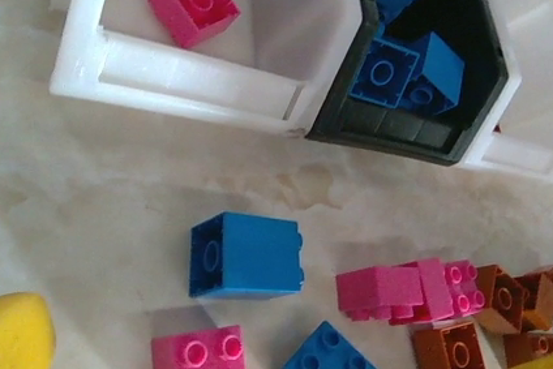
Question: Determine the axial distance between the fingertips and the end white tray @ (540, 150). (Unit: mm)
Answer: Around 263 mm to go.

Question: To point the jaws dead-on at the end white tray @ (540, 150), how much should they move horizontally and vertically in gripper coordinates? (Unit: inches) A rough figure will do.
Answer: It's 7 in to the right and 4 in down.

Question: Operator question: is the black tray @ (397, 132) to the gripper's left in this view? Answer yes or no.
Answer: No

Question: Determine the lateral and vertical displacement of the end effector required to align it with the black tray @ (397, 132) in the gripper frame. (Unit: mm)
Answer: The alignment correction needed for the black tray @ (397, 132) in the gripper's frame is 52 mm to the right and 56 mm down.

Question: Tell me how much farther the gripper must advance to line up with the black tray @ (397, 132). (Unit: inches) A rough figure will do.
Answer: Around 8 in to go.

